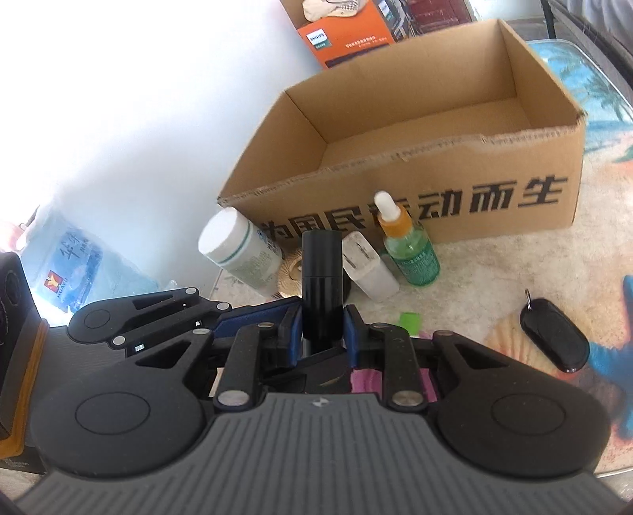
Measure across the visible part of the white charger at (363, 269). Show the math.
Actual size ≈ 2.7 cm
Edges: (352, 279), (380, 257)
Apparent size = √((380 − 352)² + (279 − 257)²) = 36 px
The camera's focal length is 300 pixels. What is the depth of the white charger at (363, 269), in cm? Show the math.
Distance = focal length × actual size / apparent size = 300 × 2.7 / 36 = 22.5 cm
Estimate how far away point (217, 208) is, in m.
1.01
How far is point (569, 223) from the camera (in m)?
0.17
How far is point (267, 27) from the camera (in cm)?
112.0
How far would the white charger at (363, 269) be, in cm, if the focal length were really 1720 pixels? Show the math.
Distance = focal length × actual size / apparent size = 1720 × 2.7 / 36 = 129.0 cm
